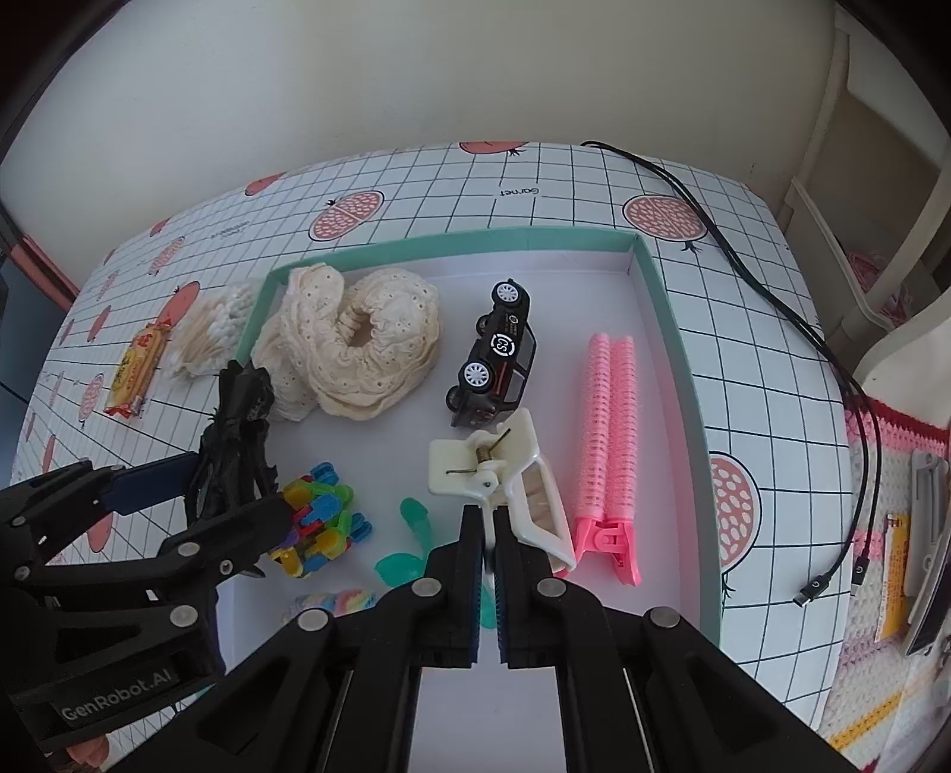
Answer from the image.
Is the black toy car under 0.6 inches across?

nope

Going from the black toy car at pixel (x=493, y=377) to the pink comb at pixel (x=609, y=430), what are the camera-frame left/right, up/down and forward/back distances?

right: 1.8 inches; down: 0.8 inches; back: 0.2 inches

